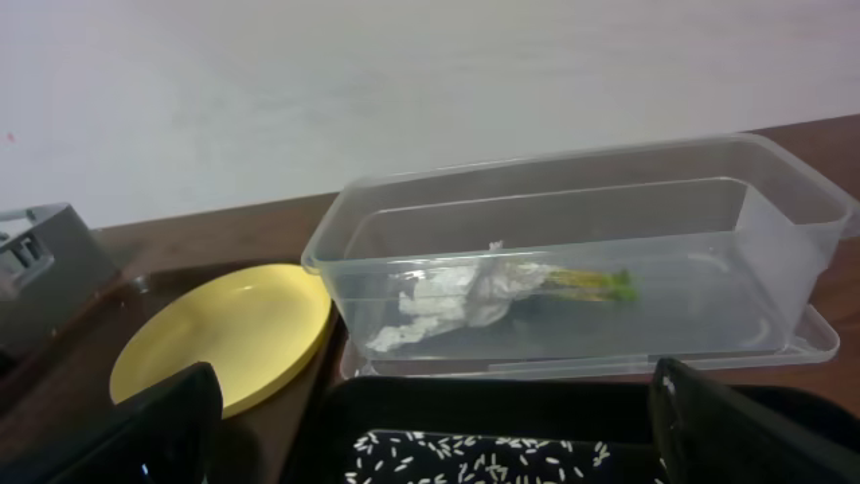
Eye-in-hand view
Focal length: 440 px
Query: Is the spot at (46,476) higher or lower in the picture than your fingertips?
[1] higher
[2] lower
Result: [2]
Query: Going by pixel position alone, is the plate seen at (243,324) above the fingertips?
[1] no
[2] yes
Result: [2]
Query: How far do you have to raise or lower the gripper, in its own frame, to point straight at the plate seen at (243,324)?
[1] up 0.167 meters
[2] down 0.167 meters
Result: [2]
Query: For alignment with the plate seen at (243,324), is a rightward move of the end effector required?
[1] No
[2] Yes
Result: [1]
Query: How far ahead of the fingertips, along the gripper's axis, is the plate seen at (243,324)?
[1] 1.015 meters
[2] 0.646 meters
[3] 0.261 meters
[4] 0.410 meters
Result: [3]
